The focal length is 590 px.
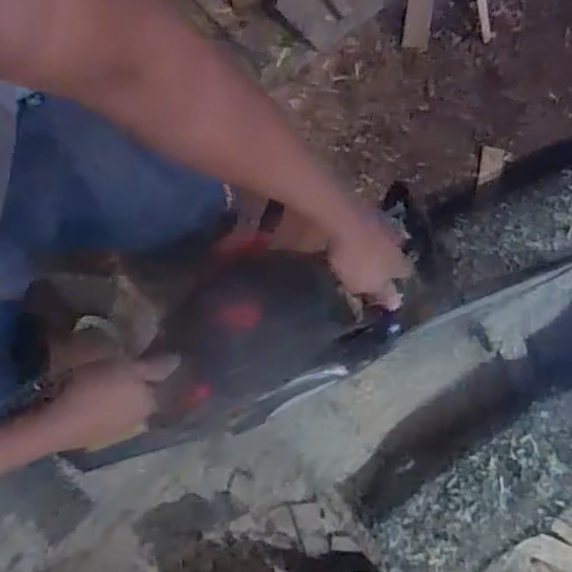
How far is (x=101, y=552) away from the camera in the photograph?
64.04 inches

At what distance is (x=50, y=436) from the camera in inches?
19.00

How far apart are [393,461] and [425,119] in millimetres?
689

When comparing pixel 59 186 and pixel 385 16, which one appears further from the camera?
pixel 385 16

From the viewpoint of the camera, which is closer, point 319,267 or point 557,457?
point 319,267

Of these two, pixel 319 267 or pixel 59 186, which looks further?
pixel 319 267

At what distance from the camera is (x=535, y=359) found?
113.5cm

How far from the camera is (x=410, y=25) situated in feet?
3.978

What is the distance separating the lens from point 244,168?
16.38 inches

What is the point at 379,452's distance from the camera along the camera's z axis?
1.044m

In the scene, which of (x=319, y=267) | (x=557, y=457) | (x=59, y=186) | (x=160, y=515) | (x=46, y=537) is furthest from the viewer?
(x=160, y=515)

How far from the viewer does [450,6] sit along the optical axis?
120.0 centimetres

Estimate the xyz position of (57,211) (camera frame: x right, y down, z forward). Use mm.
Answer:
(-198, -66, 531)

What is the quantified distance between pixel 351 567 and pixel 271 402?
41.59 inches

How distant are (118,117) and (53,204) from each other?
0.194 metres

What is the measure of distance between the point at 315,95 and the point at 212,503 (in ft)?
3.491

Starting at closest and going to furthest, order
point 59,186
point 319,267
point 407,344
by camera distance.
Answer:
1. point 59,186
2. point 319,267
3. point 407,344

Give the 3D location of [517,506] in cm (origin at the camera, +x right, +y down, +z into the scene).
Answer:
(36.7, 34.6, 92.7)

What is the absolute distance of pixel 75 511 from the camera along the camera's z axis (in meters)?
1.291

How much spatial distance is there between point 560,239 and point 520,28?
0.496m

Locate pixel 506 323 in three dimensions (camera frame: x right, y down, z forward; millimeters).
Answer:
(390, 66, 1028)

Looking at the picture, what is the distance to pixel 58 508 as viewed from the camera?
1276 millimetres

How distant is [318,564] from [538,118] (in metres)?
1.204
